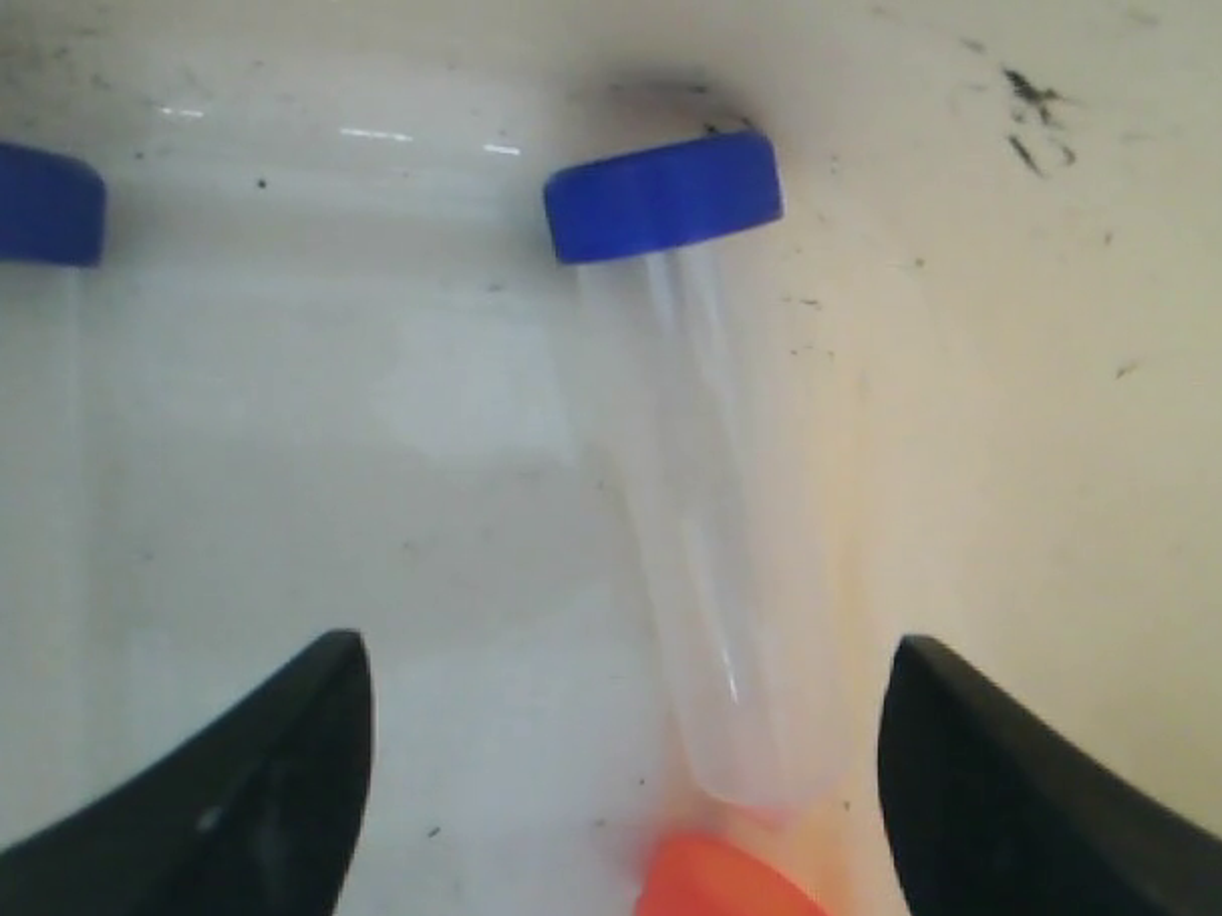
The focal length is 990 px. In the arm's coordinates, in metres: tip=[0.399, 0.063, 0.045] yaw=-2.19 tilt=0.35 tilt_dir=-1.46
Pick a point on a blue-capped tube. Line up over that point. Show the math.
Blue-capped tube: pixel (695, 584)
Spot straight below the gripper: (561, 600)
Error right in the image ≈ 0.023 m
Error up in the image ≈ 0.000 m
Image right, in the arm's axes = (cos(yaw), sin(yaw)) = (cos(-2.19), sin(-2.19)) = (-0.580, -0.814)
Image up, in the arm's axes = (-sin(yaw), cos(yaw)) = (0.814, -0.580)
Move = error right × image right + error up × image up = 0.023 × (-0.580, -0.814) + 0.000 × (0.814, -0.580) = (-0.013, -0.019) m
New position = tip + move = (0.399, 0.063) + (-0.013, -0.019) = (0.386, 0.044) m
Length of the move = √((-0.013)² + (-0.019)²) = 0.023 m
Lined up before moving (within 0.02 m)? 0.023 ≥ 0.02, so no
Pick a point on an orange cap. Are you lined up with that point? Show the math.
Orange cap: pixel (733, 912)
Spot straight below the gripper: (561, 600)
Error right in the image ≈ 0.025 m
Error up in the image ≈ -0.047 m
Image right, in the arm's axes = (cos(yaw), sin(yaw)) = (cos(-2.19), sin(-2.19)) = (-0.580, -0.814)
Image up, in the arm's axes = (-sin(yaw), cos(yaw)) = (0.814, -0.580)
Move = error right × image right + error up × image up = 0.025 × (-0.580, -0.814) + (-0.047) × (0.814, -0.580) = (-0.053, 0.007) m
New position = tip + move = (0.399, 0.063) + (-0.053, 0.007) = (0.346, 0.070) m
Length of the move = √((-0.053)² + 0.007²) = 0.053 m
Lined up (within 0.02 m)? 0.053 ≥ 0.02, so no
